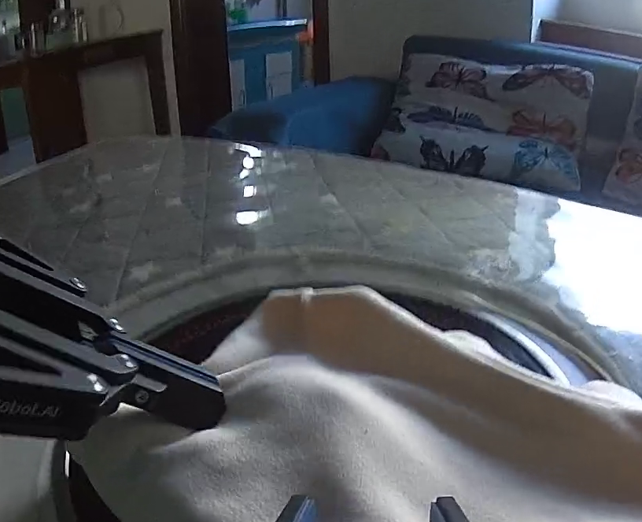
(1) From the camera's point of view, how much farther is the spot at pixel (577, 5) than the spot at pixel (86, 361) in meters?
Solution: 1.95 meters
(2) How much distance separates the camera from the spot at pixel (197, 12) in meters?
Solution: 2.63 meters
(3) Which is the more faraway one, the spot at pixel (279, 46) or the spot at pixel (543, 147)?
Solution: the spot at pixel (279, 46)
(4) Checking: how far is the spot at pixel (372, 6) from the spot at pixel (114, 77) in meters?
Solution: 1.49 meters
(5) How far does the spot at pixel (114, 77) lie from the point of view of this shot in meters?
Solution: 2.85 meters
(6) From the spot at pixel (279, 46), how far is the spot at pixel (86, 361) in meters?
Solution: 3.65 meters
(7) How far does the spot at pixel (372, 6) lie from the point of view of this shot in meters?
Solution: 2.04 meters
